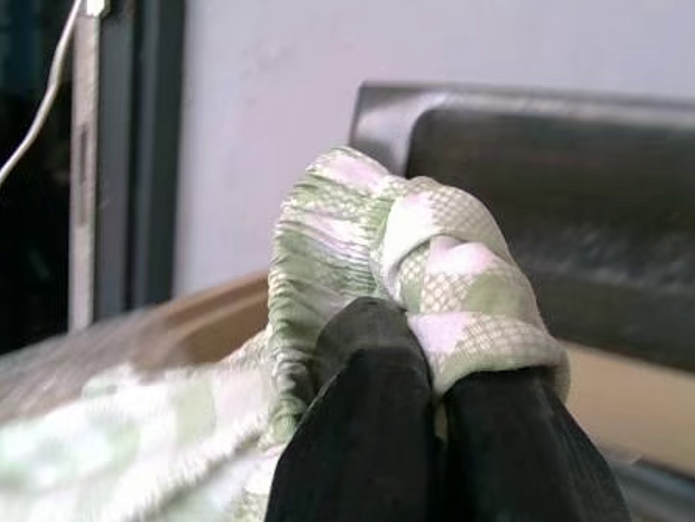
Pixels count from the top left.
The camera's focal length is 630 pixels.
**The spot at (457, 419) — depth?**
6.6 cm or so.

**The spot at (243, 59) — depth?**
75.7 cm or so.

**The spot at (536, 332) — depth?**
7.5 cm or so.

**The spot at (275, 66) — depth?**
73.8 cm or so.

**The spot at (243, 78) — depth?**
76.4 cm or so.

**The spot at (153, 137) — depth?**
81.3 cm or so.

